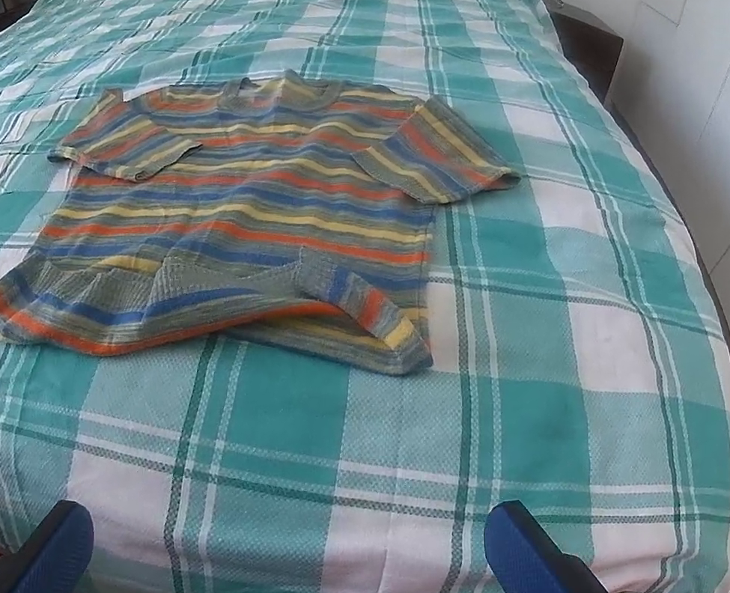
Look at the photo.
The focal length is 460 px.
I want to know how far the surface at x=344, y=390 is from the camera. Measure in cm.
29.8 cm
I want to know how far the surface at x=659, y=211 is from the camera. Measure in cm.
47.9 cm
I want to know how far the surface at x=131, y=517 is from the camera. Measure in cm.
24.5 cm
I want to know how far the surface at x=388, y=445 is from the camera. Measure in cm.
28.0 cm
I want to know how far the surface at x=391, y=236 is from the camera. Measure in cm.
40.0 cm
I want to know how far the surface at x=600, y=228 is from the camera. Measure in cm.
43.8 cm
